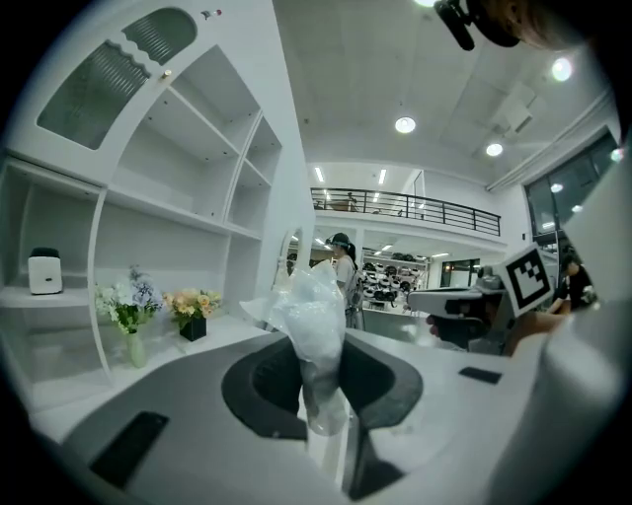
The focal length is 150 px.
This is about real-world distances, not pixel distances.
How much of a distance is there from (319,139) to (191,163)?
16.920 ft

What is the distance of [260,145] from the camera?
0.81m

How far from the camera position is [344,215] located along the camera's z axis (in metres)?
4.21

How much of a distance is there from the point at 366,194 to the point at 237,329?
4.75 meters

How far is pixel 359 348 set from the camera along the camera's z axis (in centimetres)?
7.5

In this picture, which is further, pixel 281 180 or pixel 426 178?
pixel 426 178

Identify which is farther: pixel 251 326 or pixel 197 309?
pixel 251 326

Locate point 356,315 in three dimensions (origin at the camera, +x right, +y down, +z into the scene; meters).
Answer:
(0.402, 0.651, 1.470)

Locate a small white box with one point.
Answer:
[44,271]

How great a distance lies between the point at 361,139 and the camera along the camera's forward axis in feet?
13.08

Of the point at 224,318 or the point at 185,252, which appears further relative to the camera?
the point at 224,318

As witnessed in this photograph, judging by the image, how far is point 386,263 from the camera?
4.00 metres

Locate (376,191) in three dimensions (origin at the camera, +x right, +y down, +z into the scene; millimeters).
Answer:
(1823, -1946, 4301)

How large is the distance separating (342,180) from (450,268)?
5.88 m

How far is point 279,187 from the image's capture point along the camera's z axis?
1.33m

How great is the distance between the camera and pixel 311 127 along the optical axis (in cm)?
420.7

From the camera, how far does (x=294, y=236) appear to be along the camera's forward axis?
6.209 ft

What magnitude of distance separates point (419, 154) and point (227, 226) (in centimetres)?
564.4
